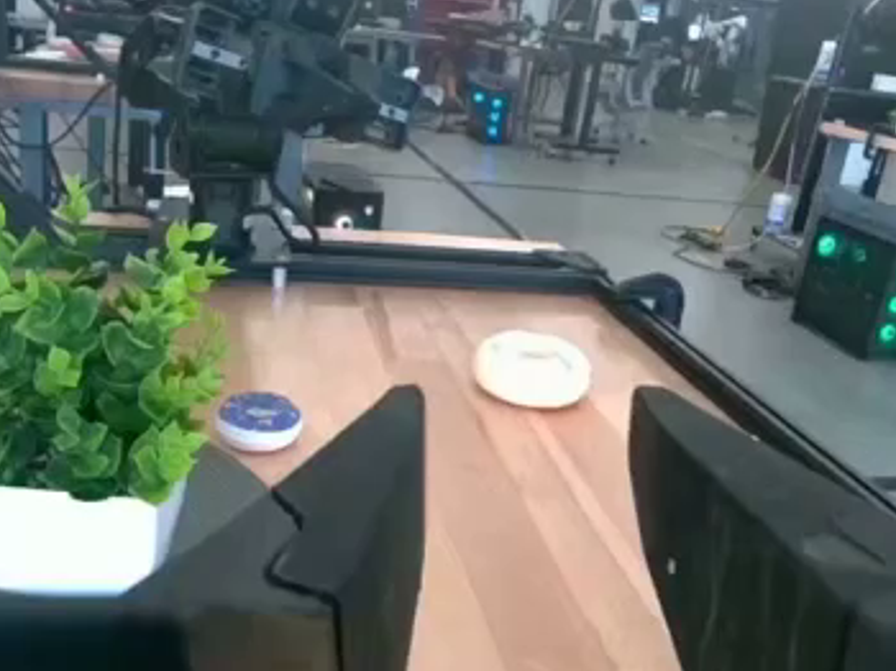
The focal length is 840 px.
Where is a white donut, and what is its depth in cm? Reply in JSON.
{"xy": [531, 370], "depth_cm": 57.1}
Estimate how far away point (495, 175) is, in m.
4.97
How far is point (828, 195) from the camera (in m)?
3.86
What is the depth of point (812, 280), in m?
3.76
